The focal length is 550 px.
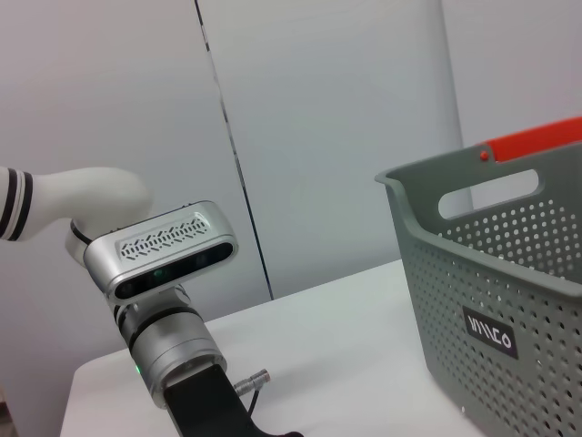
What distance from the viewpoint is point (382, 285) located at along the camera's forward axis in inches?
29.95

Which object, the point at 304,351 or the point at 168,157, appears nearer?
the point at 304,351

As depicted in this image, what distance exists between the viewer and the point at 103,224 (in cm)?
49.6

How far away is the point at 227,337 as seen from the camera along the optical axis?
709mm

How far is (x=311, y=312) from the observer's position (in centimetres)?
72.3

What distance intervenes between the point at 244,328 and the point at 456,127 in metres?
0.45

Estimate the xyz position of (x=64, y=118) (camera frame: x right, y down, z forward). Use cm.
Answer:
(-30.6, -13.3, 72.9)

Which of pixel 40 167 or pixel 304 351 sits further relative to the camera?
pixel 40 167

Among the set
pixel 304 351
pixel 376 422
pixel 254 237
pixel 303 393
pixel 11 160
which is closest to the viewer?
pixel 376 422

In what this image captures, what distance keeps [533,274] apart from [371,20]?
0.60 metres

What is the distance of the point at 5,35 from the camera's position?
2.279ft

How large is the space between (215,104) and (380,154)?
0.26m

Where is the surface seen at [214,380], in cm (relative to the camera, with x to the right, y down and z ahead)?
(-6.0, 11.6, 40.3)

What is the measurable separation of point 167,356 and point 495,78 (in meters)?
0.57

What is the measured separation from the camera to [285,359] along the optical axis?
61.4cm

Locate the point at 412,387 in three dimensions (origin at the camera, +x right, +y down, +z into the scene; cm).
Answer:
(10.5, 15.2, 50.5)

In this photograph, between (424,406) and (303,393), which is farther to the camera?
(303,393)

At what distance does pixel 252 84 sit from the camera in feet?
2.59

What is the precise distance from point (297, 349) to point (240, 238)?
0.25m

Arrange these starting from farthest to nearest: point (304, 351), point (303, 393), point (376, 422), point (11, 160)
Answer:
point (11, 160) → point (304, 351) → point (303, 393) → point (376, 422)

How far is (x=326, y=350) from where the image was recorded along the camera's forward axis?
0.61m

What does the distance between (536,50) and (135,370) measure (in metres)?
0.62

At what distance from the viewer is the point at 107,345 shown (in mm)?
783
